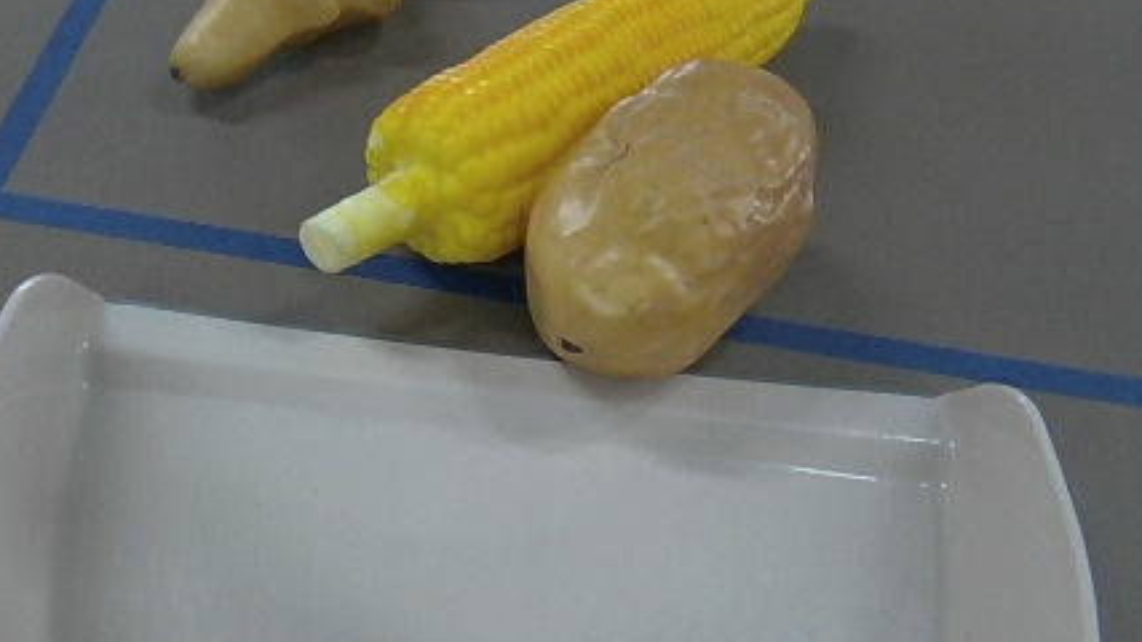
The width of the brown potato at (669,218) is 0.06m.
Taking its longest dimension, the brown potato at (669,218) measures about 0.09m.
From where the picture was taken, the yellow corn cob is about 0.30m away.
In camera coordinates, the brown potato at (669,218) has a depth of 0.28m.
